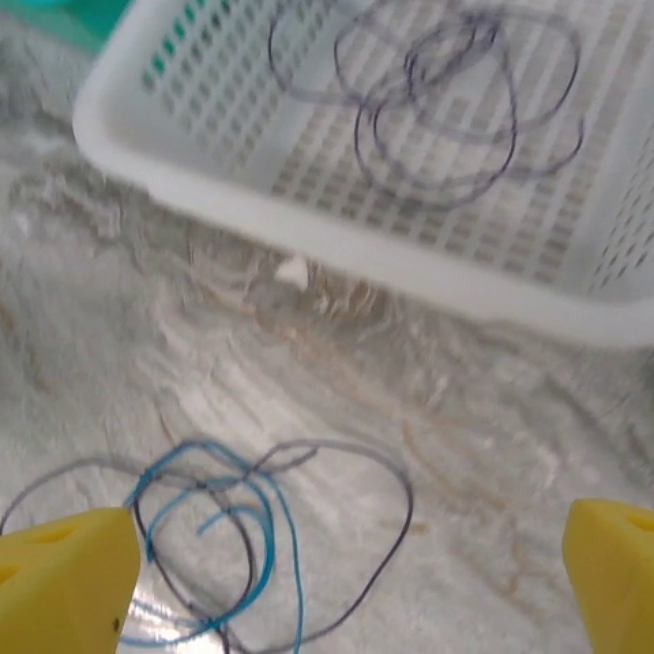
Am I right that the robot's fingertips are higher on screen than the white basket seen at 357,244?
No
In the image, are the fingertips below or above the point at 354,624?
Above
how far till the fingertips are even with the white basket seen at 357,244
Approx. 0.109 meters
